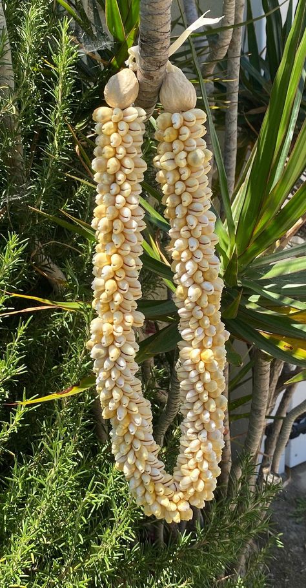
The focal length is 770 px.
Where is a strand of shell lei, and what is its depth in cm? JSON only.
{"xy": [126, 315], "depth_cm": 77.8}
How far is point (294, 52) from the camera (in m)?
0.980
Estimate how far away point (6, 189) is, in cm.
99.7
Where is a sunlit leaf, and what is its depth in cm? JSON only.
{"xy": [64, 393], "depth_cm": 93.7}
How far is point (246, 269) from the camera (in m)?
1.113
